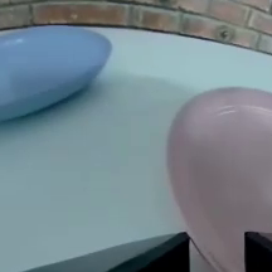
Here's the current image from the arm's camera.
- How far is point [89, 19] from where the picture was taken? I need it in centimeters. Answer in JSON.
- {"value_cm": 46.0}
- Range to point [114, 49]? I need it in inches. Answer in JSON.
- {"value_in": 14.1}
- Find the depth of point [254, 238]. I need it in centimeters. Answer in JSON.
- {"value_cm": 7.1}
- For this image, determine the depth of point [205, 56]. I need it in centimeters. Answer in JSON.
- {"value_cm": 38.2}
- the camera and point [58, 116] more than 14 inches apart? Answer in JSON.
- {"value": false}
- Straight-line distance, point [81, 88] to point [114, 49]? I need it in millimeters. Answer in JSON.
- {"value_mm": 149}
